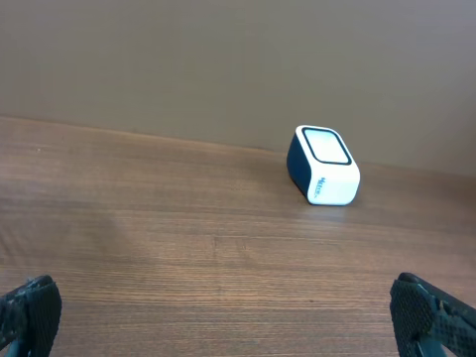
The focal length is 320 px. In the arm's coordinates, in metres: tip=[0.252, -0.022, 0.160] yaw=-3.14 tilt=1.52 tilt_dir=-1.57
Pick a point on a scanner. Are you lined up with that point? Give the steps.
Scanner: pixel (323, 165)
Going straight down, the gripper lands: below the picture
Offset right in the picture ≈ 0.172 m
Offset up in the picture ≈ 0.378 m
Picture right, in the arm's axes = (cos(yaw), sin(yaw)) = (cos(-3.14), sin(-3.14)) = (-1.000, -0.002)
Picture up, in the arm's axes = (-sin(yaw), cos(yaw)) = (0.002, -1.000)
Move = offset right × picture right + offset up × picture up = 0.172 × (-1.000, -0.002) + 0.378 × (0.002, -1.000) = (-0.171, -0.378) m
Target = tip + move = (0.252, -0.022) + (-0.171, -0.378) = (0.081, -0.400) m
Distance to move = √((-0.171)² + (-0.378)²) = 0.415 m
Lined up (within 0.02 m)? 0.415 ≥ 0.02, so no
